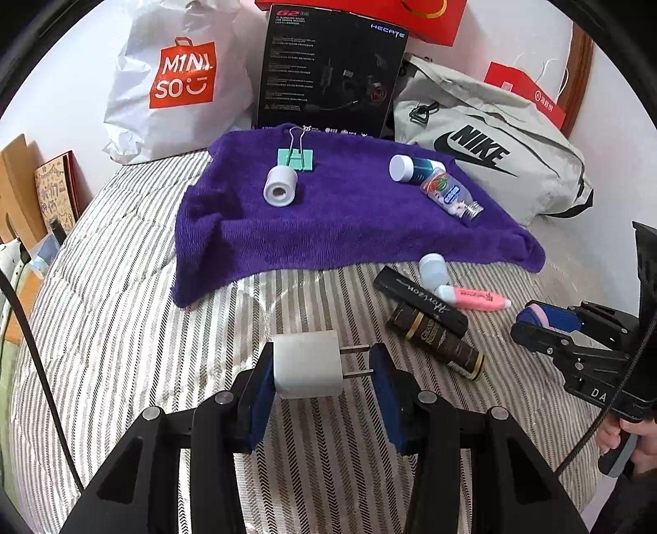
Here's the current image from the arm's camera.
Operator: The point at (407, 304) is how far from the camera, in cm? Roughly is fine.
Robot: 17 cm
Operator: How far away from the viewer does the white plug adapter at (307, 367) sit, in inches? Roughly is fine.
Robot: 4 in
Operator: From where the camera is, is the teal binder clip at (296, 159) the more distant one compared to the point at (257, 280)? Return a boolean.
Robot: true
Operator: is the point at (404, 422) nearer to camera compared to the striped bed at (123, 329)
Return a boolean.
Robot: true
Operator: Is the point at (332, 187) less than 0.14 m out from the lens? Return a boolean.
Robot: false
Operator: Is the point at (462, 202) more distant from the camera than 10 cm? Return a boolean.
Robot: true
